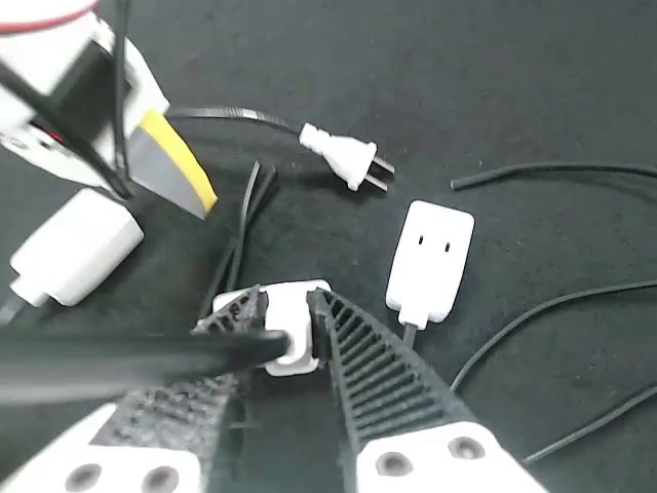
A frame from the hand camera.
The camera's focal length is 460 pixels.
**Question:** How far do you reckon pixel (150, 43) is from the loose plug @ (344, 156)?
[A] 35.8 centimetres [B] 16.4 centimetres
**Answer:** B

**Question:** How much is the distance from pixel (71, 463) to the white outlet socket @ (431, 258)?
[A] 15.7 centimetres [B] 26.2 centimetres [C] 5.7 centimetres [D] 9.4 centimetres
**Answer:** A

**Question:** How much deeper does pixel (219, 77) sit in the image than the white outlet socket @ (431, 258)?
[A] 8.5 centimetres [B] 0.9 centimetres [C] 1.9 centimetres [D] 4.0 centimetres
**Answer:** A

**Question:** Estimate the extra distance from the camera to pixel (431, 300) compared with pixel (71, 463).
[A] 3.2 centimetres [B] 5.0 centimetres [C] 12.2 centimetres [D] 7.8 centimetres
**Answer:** C

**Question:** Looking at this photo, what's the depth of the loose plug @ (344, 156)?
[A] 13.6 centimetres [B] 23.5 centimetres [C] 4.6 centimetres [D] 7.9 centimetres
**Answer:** B

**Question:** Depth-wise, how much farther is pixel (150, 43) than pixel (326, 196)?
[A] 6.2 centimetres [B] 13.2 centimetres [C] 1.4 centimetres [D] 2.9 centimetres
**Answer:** A

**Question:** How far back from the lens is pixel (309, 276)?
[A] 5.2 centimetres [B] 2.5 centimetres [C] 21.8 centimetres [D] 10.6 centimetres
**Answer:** C

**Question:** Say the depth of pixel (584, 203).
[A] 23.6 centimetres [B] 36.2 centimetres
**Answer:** A

